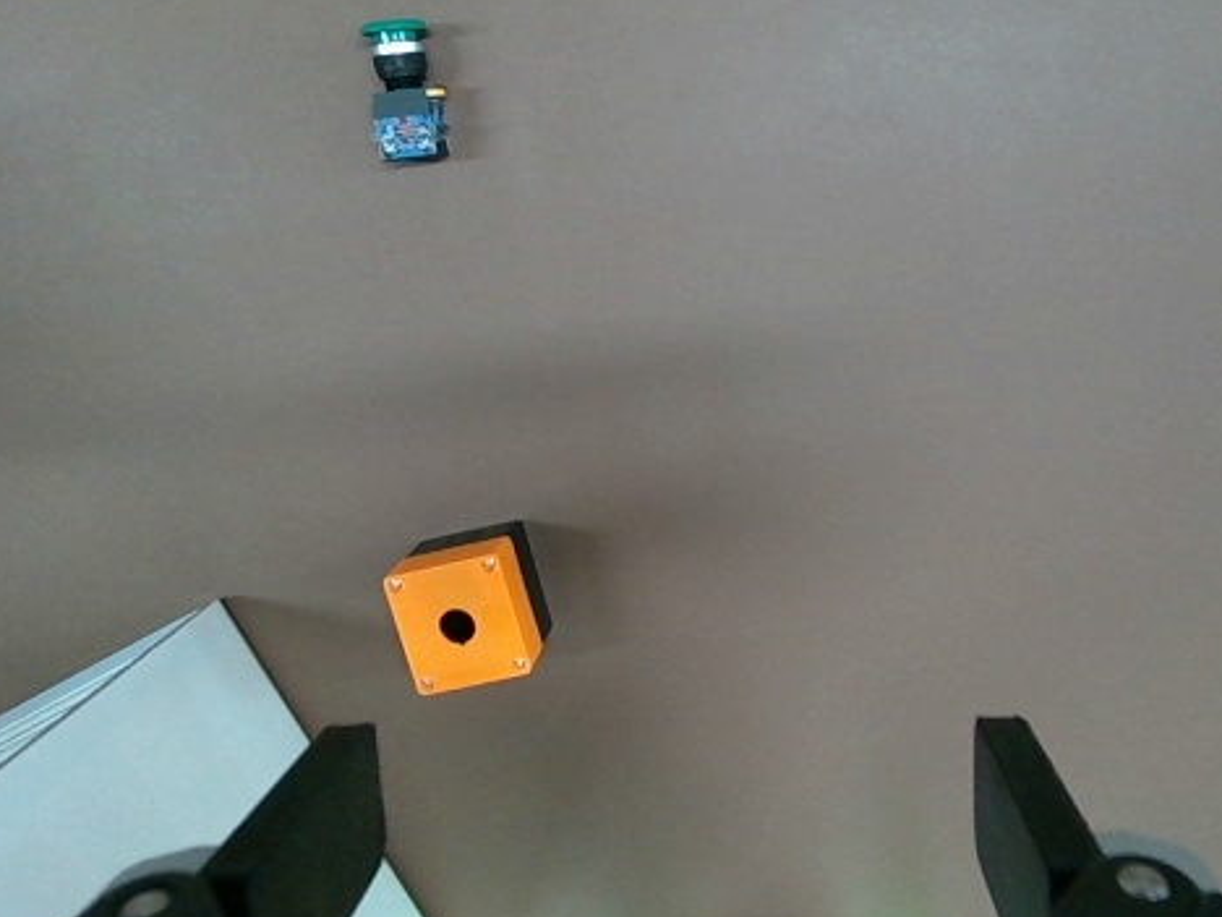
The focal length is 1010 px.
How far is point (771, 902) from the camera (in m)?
0.698
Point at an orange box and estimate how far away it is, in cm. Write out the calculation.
Location: (468, 607)
Endpoints: (399, 630), (542, 589)
Size in pixels = √((542 - 399)² + (630 - 589)²) = 149 px
True size ≈ 8.8 cm
Distance = focal length × true size / size in pixels = 1010 × 8.8 / 149 = 59.7 cm
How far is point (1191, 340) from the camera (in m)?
0.614
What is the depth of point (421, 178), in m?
0.611
